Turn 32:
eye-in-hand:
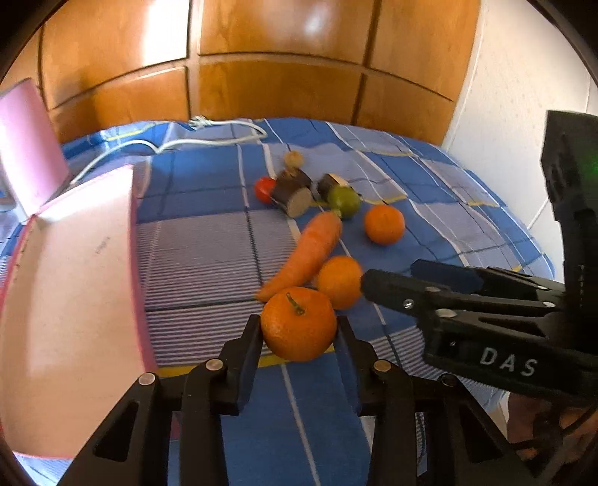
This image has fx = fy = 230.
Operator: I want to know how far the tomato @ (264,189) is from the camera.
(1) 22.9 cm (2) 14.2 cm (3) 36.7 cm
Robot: 1
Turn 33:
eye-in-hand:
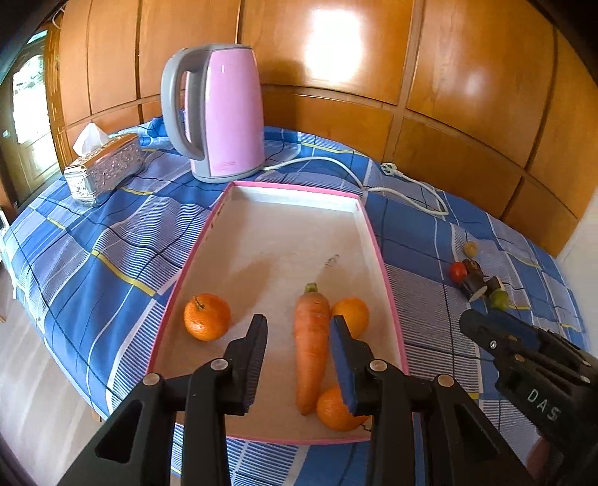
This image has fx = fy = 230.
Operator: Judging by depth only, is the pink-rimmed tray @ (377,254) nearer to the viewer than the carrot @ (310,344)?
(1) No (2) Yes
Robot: 1
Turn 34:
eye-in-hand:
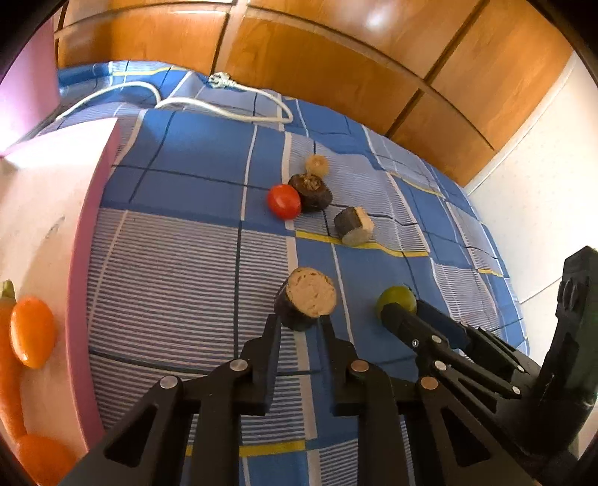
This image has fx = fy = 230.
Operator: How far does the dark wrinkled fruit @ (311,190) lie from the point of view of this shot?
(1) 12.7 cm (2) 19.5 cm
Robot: 2
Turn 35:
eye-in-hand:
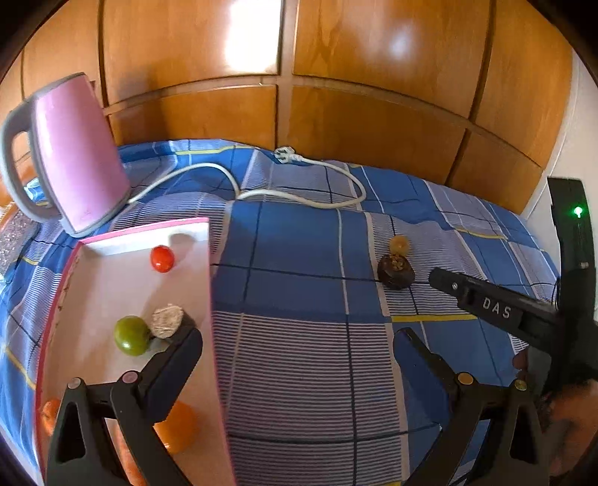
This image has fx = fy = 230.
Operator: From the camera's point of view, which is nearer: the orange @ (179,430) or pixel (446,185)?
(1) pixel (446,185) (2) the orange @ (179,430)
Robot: 2
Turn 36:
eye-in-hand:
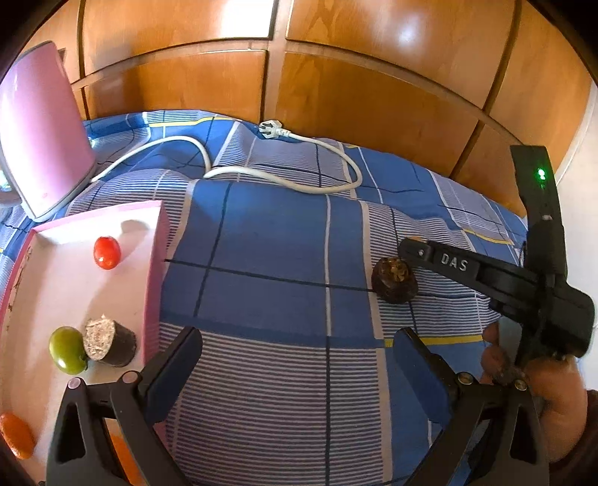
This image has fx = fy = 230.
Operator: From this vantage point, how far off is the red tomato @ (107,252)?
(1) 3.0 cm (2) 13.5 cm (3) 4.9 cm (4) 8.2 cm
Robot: 2
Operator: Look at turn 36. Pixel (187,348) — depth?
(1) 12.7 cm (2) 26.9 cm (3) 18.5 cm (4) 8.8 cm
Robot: 4
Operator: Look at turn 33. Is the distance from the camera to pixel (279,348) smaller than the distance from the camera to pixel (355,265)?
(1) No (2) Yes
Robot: 2
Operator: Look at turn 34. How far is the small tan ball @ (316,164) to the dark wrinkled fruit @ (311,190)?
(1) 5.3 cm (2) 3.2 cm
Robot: 1
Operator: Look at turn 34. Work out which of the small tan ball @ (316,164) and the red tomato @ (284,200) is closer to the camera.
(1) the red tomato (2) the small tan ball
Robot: 1
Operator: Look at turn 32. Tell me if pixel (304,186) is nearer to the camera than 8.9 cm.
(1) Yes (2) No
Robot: 2
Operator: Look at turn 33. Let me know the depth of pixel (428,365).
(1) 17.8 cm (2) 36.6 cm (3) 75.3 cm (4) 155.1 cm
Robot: 1
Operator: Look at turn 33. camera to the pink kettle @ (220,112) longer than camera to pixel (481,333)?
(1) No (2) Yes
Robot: 2
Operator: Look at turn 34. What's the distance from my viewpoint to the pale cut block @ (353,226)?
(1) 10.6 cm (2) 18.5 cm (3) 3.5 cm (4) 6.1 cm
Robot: 2
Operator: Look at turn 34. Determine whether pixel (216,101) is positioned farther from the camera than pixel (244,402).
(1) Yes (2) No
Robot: 1
